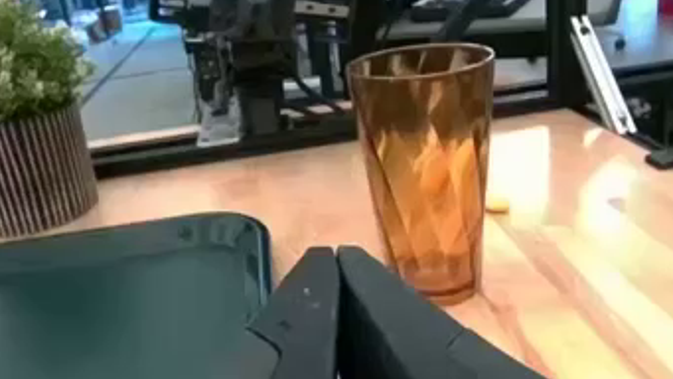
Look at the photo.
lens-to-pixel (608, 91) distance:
28 inches
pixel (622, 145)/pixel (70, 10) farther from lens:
pixel (70, 10)
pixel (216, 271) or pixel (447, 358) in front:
pixel (447, 358)
